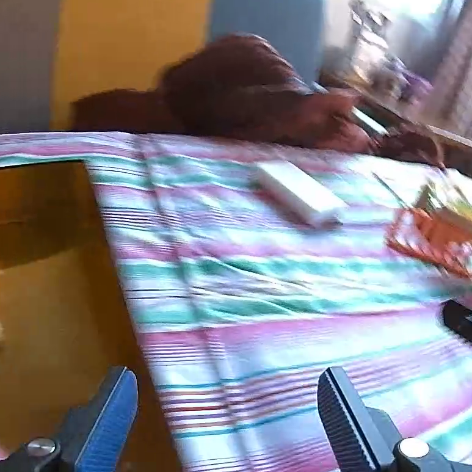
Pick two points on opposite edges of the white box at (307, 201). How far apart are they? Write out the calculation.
Physical size ≈ 11.3 cm
Opposite edges: (256, 165), (340, 224)
Apparent size = √((340 − 256)² + (224 − 165)²) = 103 px
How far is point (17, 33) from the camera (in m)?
0.665
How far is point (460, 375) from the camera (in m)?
0.257
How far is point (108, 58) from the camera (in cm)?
78.6
